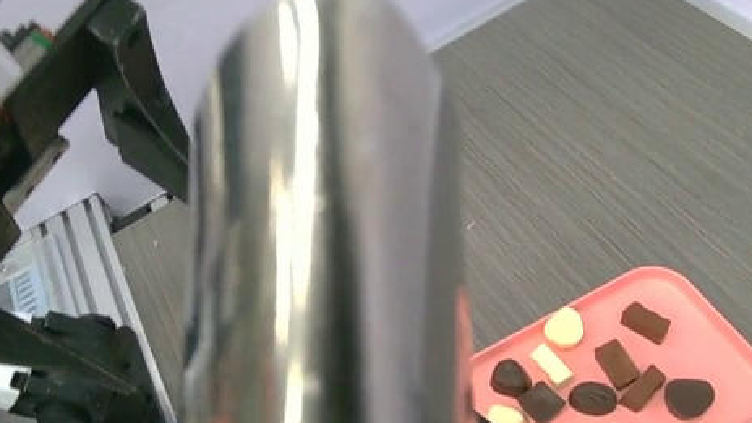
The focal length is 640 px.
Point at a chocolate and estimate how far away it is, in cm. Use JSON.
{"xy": [610, 357], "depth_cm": 50.3}
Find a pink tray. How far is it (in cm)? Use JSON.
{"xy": [704, 349], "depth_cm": 50.0}
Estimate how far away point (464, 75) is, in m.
0.734
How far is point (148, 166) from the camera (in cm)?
29.5
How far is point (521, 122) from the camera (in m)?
0.676
